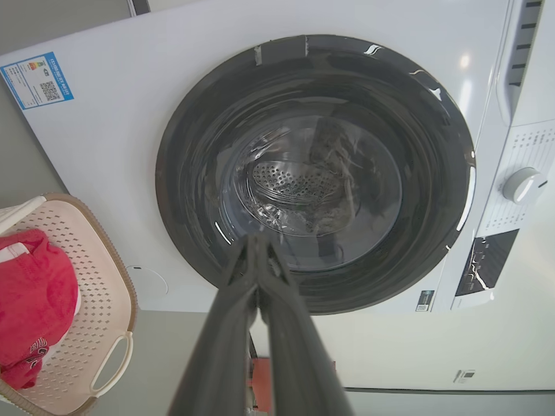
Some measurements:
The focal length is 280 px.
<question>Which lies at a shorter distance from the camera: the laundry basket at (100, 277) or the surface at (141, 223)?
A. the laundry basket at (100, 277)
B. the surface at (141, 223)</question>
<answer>A</answer>
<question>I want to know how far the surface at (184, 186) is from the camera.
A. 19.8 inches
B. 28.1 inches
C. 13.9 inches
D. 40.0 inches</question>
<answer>A</answer>
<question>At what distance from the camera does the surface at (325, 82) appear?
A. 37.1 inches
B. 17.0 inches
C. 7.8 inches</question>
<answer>B</answer>
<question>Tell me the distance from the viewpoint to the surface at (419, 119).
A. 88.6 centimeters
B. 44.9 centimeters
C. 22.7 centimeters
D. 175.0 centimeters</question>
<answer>B</answer>
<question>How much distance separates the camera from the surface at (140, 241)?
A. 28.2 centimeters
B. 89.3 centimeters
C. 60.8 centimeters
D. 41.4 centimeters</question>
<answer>C</answer>
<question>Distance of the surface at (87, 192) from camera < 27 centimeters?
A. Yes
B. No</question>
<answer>B</answer>
